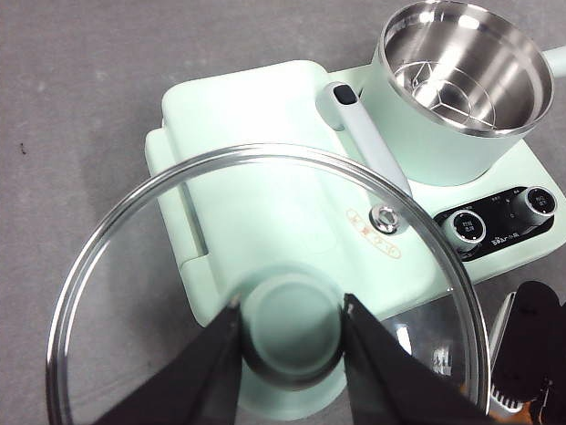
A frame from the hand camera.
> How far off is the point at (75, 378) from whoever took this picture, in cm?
The camera is 34.2 cm from the point at (75, 378).
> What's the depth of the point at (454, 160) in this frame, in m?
Depth: 0.358 m.
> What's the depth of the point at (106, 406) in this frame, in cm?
Estimated at 33.6 cm.
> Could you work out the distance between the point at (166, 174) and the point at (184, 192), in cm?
Around 19.1 cm.
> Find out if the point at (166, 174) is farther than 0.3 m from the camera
no
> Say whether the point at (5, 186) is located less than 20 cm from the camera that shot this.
no
